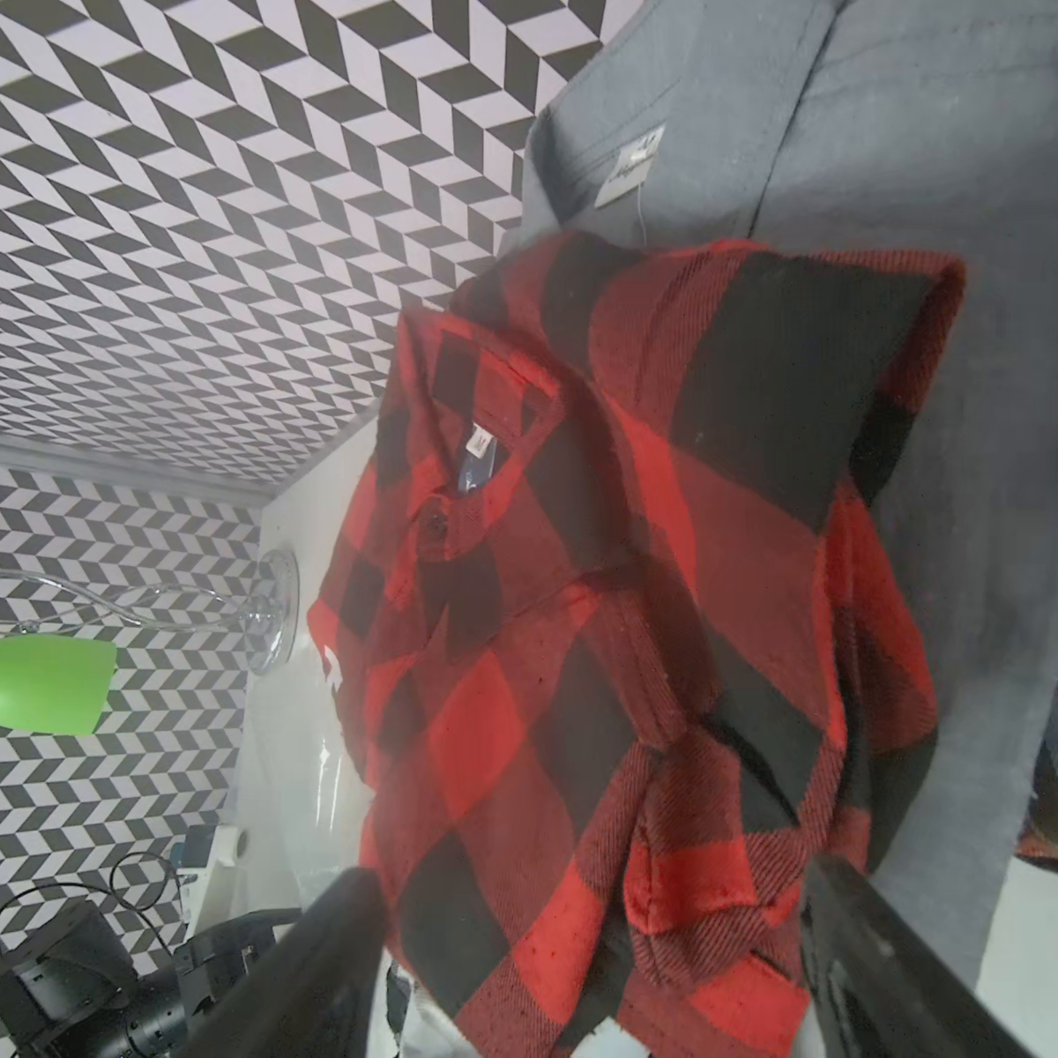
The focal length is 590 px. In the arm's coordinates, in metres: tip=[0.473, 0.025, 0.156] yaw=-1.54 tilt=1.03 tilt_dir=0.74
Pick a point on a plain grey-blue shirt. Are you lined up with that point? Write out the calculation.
Plain grey-blue shirt: at (945, 183)
Spot straight below the gripper: (722, 841)
Error right in the picture ~ 0.055 m
Error up in the picture ~ 0.122 m
Picture right, in the arm's axes = (cos(yaw), sin(yaw)) = (cos(-1.54), sin(-1.54)) = (0.031, -1.000)
Picture up, in the arm's axes = (-sin(yaw), cos(yaw)) = (1.000, 0.031)
Move = error right * picture right + error up * picture up = 0.055 * (0.031, -1.000) + 0.122 * (1.000, 0.031) = (0.124, -0.051) m
New position = tip + move = (0.473, 0.025) + (0.124, -0.051) = (0.597, -0.026) m
Length of the move = sqrt(0.124**2 + (-0.051)**2) = 0.134 m
Lined up (within 0.02 m)? 0.134 >= 0.02, so no
